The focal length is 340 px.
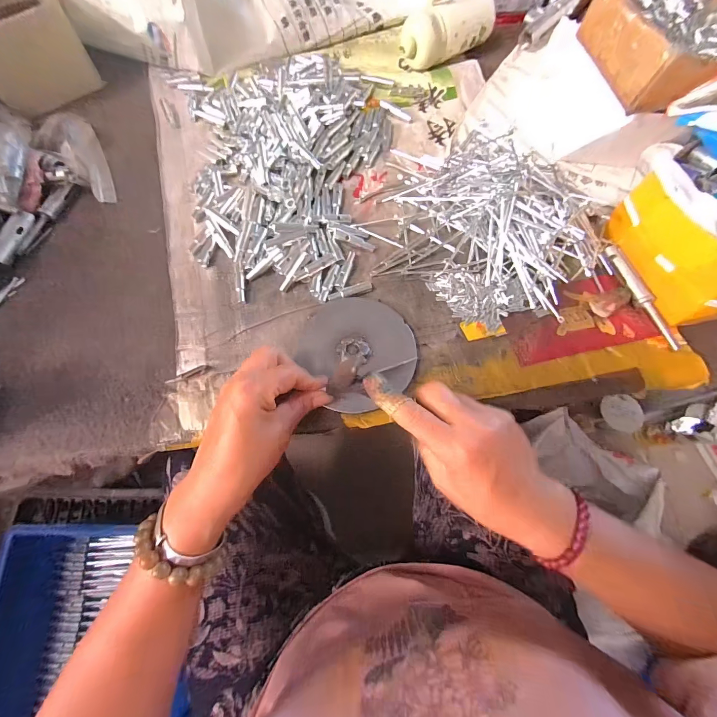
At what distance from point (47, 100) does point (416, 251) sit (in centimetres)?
57.1

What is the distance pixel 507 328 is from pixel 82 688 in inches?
17.94

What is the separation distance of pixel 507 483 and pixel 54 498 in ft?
2.475

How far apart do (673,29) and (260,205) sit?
528 mm

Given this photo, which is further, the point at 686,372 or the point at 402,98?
the point at 402,98

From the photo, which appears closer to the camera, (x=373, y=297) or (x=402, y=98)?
(x=373, y=297)

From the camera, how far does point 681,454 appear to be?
2.846 ft

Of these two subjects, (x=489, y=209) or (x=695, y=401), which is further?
(x=695, y=401)

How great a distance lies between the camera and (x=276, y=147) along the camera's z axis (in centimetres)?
44.3

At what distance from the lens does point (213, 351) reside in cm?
36.7

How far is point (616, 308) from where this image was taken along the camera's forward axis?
37.2 cm

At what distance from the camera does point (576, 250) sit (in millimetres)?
408

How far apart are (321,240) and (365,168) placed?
0.452ft

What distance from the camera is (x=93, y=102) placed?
0.509 meters

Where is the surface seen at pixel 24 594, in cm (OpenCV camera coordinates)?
(-47.0, 33.2, 48.6)

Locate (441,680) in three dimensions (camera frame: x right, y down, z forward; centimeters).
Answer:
(6.0, 23.4, 25.1)

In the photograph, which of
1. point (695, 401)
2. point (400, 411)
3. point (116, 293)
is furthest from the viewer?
point (695, 401)

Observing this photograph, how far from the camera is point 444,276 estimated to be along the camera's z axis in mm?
403

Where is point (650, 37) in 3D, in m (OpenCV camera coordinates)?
(0.291, -0.319, 0.343)

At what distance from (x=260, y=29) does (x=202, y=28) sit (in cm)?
8.3

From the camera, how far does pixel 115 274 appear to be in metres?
0.403

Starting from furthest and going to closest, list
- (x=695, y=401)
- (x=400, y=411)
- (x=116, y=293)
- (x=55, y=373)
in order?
(x=695, y=401) > (x=116, y=293) > (x=55, y=373) > (x=400, y=411)

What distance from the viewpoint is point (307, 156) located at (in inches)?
17.41
